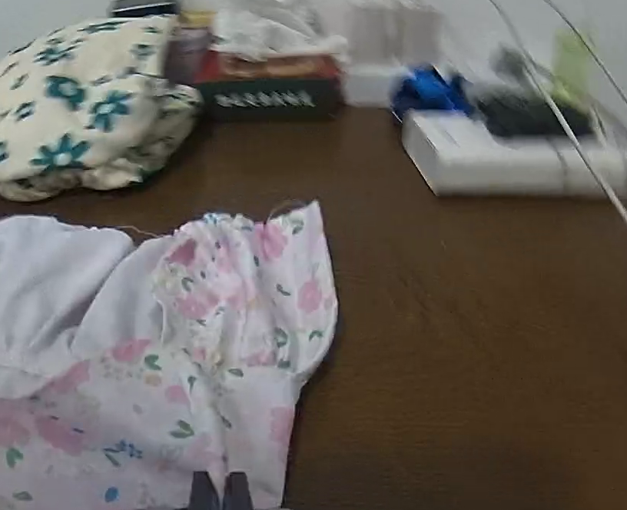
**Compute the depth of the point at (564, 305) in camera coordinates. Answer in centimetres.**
25.4 centimetres

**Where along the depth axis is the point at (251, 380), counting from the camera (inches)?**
7.1 inches

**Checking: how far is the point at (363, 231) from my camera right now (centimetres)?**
29.9 centimetres

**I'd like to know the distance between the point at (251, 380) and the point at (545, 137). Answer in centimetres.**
25.9 centimetres

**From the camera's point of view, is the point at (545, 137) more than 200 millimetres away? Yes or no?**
yes

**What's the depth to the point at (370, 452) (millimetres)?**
186 millimetres

